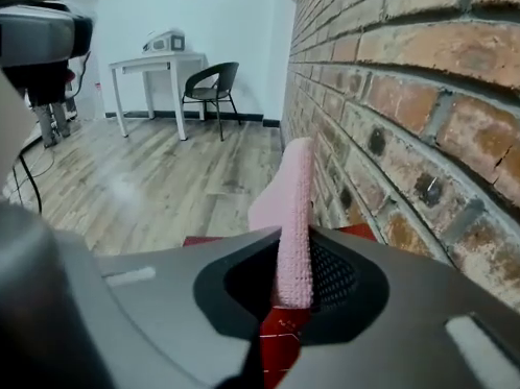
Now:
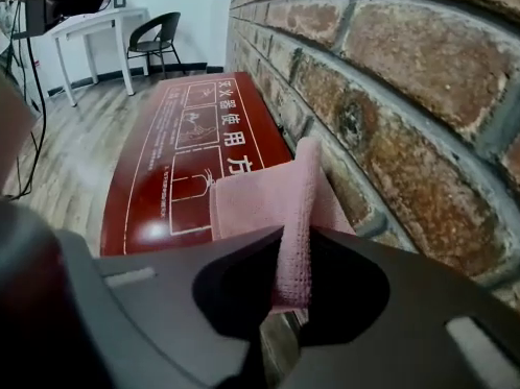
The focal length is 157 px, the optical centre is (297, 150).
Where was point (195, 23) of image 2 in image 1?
[254, 75]
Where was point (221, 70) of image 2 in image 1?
[277, 124]
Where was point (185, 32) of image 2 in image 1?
[243, 83]
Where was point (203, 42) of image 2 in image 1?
[260, 94]
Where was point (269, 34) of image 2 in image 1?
[466, 192]
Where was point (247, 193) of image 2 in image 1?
out of view
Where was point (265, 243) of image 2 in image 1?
on the gripper
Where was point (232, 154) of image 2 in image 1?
out of view
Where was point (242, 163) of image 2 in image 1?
out of view
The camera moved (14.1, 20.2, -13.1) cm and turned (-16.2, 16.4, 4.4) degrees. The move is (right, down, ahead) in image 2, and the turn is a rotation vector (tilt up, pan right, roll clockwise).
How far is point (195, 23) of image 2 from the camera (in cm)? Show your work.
Same point in image 1: (254, 75)
Lens distortion: too large to triangulate
Estimated depth: about 121.6 cm
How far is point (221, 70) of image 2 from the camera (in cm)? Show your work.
Same point in image 1: (277, 124)
Lens distortion: too large to triangulate
Estimated depth: about 161.2 cm
